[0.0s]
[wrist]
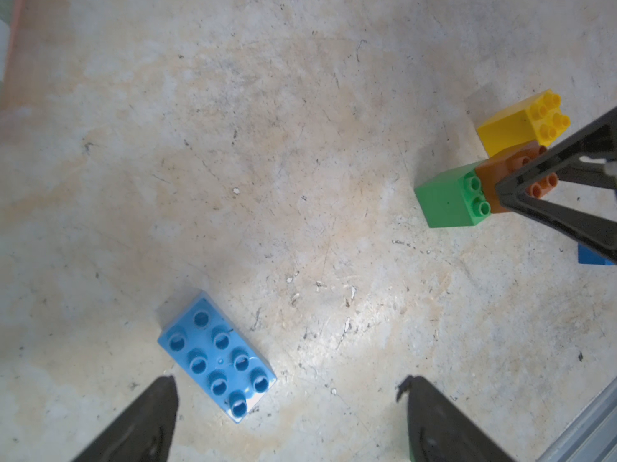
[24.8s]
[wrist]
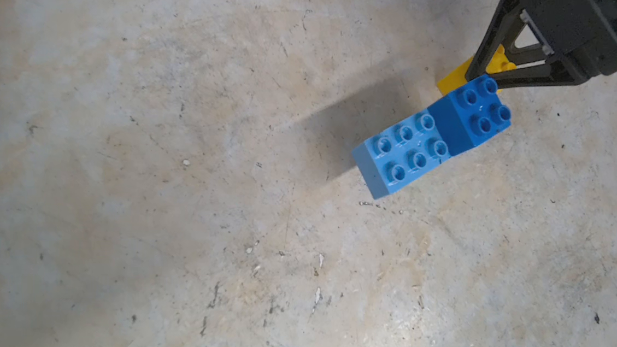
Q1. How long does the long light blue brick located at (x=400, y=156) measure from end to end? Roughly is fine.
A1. About 9 cm

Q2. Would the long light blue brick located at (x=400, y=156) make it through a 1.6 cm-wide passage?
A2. No

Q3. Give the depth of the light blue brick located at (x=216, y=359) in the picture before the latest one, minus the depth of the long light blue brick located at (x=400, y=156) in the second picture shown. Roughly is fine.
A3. -5 cm

